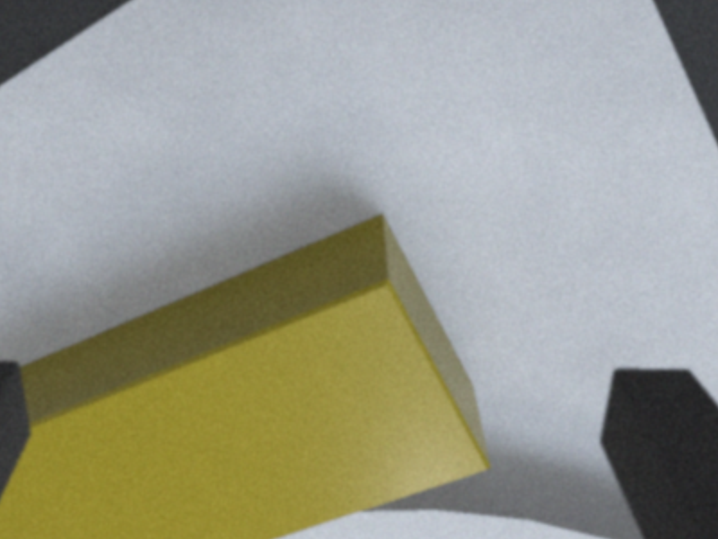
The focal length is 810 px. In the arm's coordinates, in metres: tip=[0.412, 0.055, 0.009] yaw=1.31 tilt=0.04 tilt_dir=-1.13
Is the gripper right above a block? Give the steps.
Block: pixel (236, 421)
Where the gripper would land: (328, 128)
Error right in the image ≈ -0.018 m
Error up in the image ≈ -0.053 m
Image right, in the arm's axes = (cos(yaw), sin(yaw)) = (cos(1.31), sin(1.31)) = (0.258, 0.966)
Image up, in the arm's axes = (-sin(yaw), cos(yaw)) = (-0.966, 0.258)
Move = error right × image right + error up × image up = -0.018 × (0.258, 0.966) + (-0.053) × (-0.966, 0.258) = (0.047, -0.031) m
Target = tip + move = (0.412, 0.055) + (0.047, -0.031) = (0.459, 0.024) m
Distance to move = √(0.047² + (-0.031)²) = 0.056 m
Lined up (within 0.02 m)? 0.056 ≥ 0.02, so no
